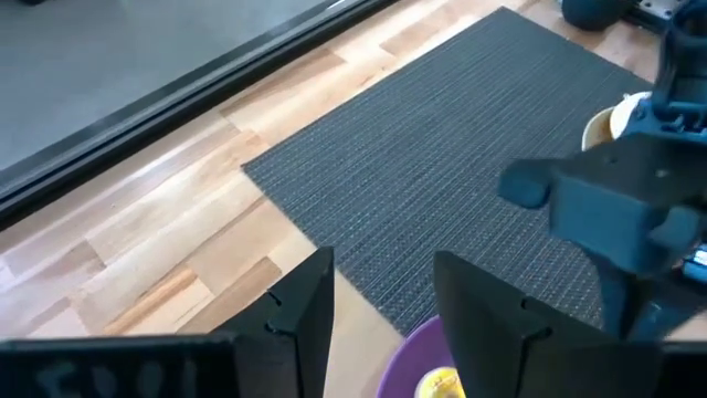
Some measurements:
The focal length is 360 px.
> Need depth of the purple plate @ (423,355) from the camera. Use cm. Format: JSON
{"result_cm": 27.8}
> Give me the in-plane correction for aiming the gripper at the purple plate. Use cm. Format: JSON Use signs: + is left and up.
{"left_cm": -4.2, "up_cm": -15.2}
